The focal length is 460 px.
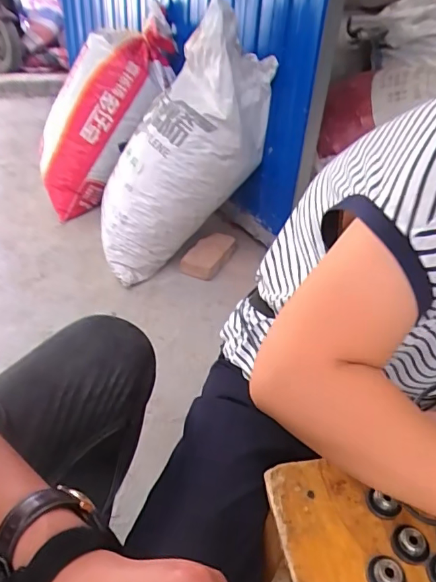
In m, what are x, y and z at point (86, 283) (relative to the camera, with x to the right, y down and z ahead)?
(-0.407, -0.022, 1.452)

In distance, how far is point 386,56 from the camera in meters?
1.651

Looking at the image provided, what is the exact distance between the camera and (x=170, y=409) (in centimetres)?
111.0

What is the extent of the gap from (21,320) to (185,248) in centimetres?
54.3

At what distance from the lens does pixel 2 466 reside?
336 mm

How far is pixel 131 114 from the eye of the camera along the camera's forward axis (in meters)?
1.576

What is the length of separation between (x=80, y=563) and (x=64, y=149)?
5.332 feet

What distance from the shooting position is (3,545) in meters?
0.290

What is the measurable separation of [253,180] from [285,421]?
1.190 meters

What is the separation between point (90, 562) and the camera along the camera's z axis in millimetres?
275

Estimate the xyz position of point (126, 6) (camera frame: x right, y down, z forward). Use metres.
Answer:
(-0.345, -1.076, 1.789)

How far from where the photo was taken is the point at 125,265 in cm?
141.7

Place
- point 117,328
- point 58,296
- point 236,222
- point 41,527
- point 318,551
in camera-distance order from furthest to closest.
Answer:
point 236,222
point 58,296
point 117,328
point 318,551
point 41,527

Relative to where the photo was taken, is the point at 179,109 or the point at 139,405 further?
the point at 179,109

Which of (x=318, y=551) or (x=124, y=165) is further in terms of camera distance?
(x=124, y=165)

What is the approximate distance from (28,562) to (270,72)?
48.15 inches

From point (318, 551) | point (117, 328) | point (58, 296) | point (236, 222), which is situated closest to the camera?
point (318, 551)

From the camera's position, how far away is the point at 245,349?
673 mm

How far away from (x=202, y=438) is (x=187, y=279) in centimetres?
92.2

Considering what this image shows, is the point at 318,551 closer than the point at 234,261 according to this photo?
Yes

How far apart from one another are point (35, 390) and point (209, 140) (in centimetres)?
94.6

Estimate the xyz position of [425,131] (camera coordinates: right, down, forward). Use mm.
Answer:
(187, -144, 419)

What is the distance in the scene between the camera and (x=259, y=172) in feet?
4.695
